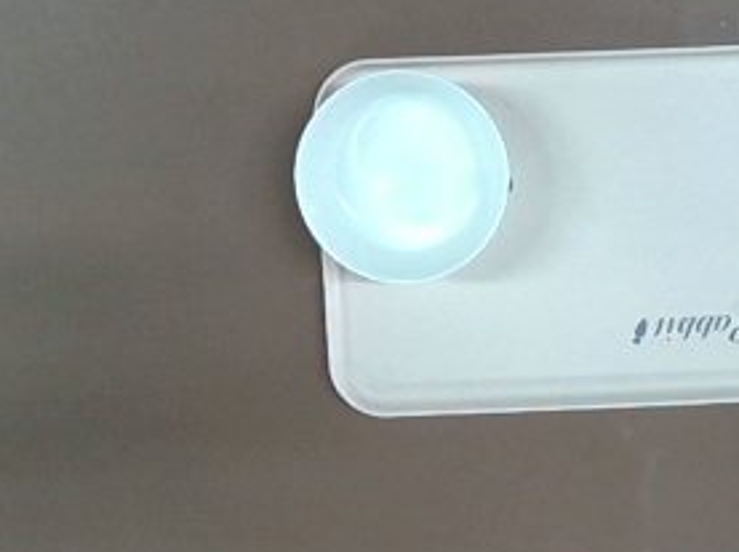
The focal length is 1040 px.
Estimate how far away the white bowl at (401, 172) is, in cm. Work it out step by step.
Real size ≈ 12.1 cm
Edge pixels: (294, 176), (508, 176)
Apparent size = 508 - 294 = 214 px
Depth = focal length * real size / apparent size = 1040 * 12.1 / 214 = 58.8 cm
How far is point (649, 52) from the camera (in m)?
0.619
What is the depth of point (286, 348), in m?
0.643
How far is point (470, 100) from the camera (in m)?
0.579
